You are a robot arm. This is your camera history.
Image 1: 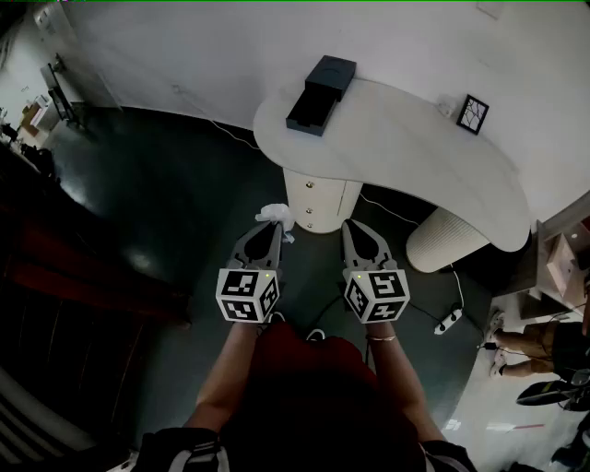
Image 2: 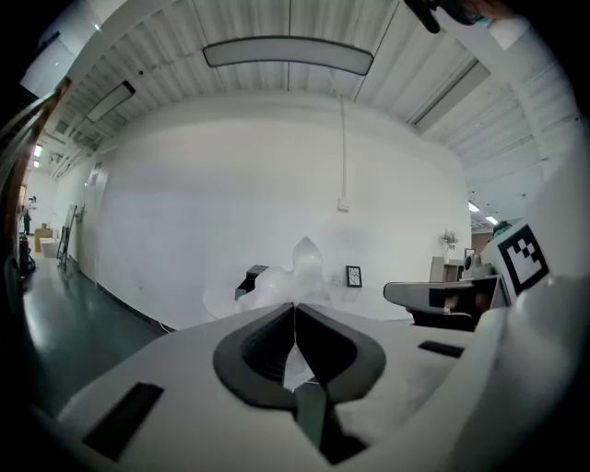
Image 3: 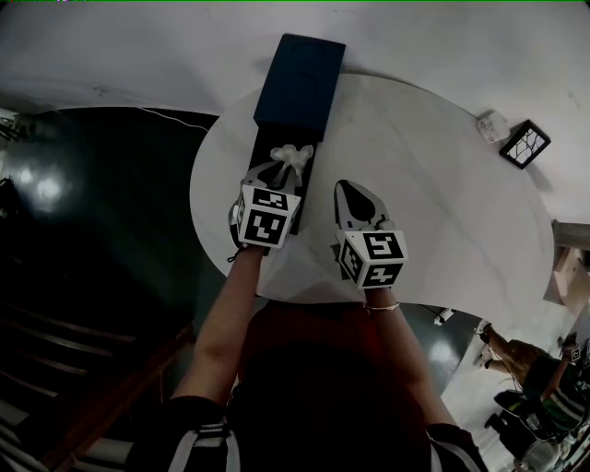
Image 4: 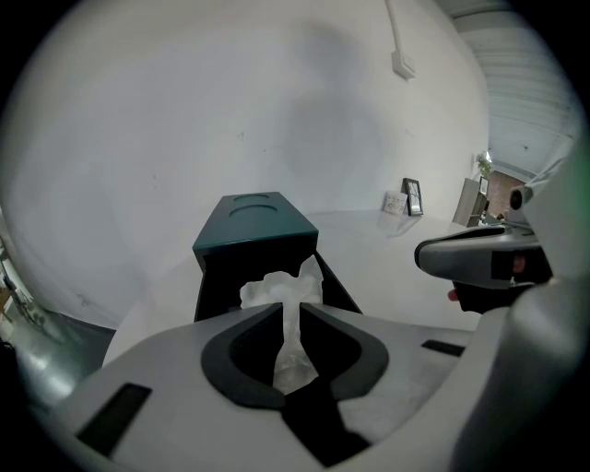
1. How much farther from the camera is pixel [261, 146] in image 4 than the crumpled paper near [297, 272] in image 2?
6.8 inches
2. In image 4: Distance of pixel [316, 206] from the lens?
approximately 16.1 inches
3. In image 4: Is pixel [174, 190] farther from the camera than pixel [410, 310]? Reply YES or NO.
YES
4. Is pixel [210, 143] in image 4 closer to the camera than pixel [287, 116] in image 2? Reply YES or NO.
YES
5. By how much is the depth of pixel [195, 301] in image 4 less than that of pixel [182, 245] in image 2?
29.2 inches
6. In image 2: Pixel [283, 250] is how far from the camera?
approximately 37.2 inches
